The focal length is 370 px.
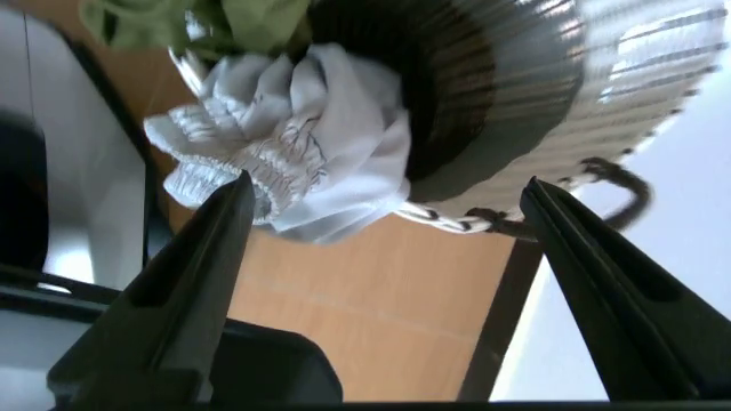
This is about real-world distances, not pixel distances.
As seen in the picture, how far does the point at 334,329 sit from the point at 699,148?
0.735 metres

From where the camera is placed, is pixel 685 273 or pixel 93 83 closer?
pixel 93 83

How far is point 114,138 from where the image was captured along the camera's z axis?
0.381m

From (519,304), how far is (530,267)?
9.1 centimetres

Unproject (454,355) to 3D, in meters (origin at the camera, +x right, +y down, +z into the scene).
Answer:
(0.204, 0.344, 0.863)

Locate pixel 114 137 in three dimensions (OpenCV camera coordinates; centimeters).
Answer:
(-26.1, -7.3, 38.1)

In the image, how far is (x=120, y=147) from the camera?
1.262 feet

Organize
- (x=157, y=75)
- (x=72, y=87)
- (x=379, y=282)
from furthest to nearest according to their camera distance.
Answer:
1. (x=379, y=282)
2. (x=157, y=75)
3. (x=72, y=87)

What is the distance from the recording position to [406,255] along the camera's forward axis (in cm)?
78.7

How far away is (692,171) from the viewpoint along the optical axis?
62.8 cm

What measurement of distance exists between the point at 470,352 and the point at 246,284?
542 mm

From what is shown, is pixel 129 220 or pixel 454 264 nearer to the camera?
pixel 129 220

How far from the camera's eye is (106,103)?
0.378 meters

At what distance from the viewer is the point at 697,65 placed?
1.322ft

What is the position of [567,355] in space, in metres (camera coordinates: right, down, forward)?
(0.394, 0.290, 0.726)

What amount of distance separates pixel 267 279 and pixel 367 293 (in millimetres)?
206

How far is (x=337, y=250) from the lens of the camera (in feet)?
2.468

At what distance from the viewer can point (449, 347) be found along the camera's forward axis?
2.815ft

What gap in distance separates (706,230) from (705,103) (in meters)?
0.220

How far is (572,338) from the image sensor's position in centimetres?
73.5

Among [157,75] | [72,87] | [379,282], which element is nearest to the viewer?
[72,87]

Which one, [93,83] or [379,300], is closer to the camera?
[93,83]

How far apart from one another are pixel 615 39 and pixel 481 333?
667 mm
